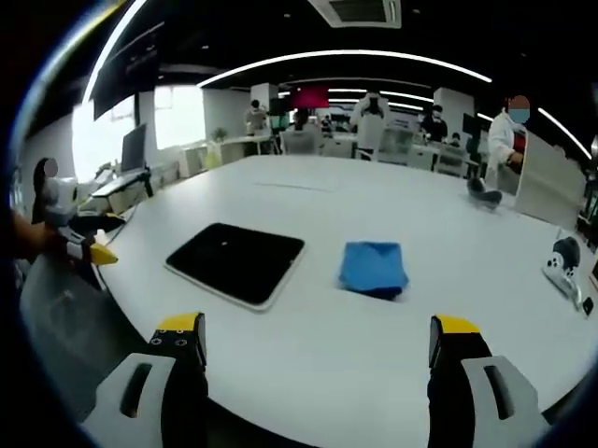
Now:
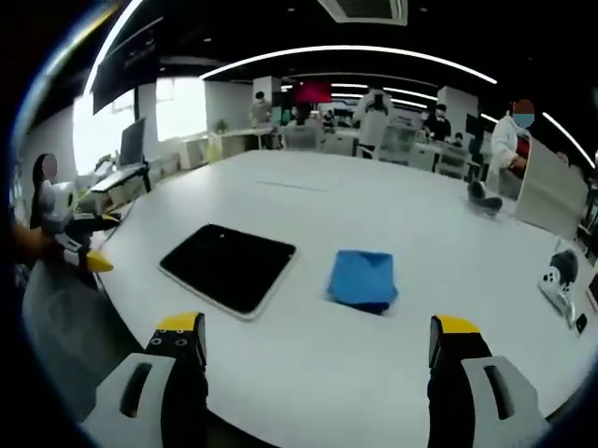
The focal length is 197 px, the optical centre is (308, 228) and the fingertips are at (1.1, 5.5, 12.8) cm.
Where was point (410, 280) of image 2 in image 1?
[418, 270]
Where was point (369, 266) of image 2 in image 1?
[378, 255]
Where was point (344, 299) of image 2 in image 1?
[356, 286]
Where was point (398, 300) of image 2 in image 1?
[409, 286]
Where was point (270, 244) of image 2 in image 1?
[279, 239]
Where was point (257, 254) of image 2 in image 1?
[265, 249]
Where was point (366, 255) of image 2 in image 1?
[375, 245]
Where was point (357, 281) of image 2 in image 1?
[367, 269]
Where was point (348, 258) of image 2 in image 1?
[357, 249]
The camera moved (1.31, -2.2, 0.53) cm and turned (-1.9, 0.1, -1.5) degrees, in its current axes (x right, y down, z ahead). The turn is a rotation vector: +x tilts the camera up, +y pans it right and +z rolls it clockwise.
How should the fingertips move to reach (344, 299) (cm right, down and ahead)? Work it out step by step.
In image 1: (356, 286)
Lens distortion: small
Without the rotation = (356, 286) rotated by (1.9, -0.1, 1.5) degrees = (354, 280)
Parallax in y = 280 - 299 = -19 px
Pixels from centre = 280 - 228 = 52 px
Depth = (focal length × move down - pixels from centre × move ahead) / parallax = (197 × (-2.2) - 52 × 0.53) / (-19) = (-433.4 - 27.56) / (-19) = -460.96 / (-19) = 24.3 cm
Right of the camera ≈ 4.7 cm
Down from the camera ≈ 9.3 cm
From the fingertips = (right, down, depth) - fingertips = (4.7, 9.3, 24.3) - (1.1, 5.5, 12.8) = (3.6, 3.8, 11.5) cm
If I closed now, would that point be between the fingertips? no
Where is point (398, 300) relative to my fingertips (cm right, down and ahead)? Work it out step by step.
In image 1: (409, 286)
Lens distortion: noticeable, but triangulation still works here
Without the rotation = (409, 286) rotated by (1.9, -0.1, 1.5) degrees = (406, 282)
Parallax in y = 282 - 300 = -18 px
Pixels from centre = 282 - 228 = 54 px
Depth = (focal length × move down - pixels from centre × move ahead) / parallax = (197 × (-2.2) - 54 × 0.53) / (-18) = (-433.4 - 28.62) / (-18) = -462.02 / (-18) = 25.7 cm
Right of the camera ≈ 13.3 cm
Down from the camera ≈ 10.7 cm
From the fingertips = (right, down, depth) - fingertips = (13.3, 10.7, 25.7) - (1.1, 5.5, 12.8) = (12.2, 5.2, 12.9) cm
If I closed now, would that point be between the fingertips? no
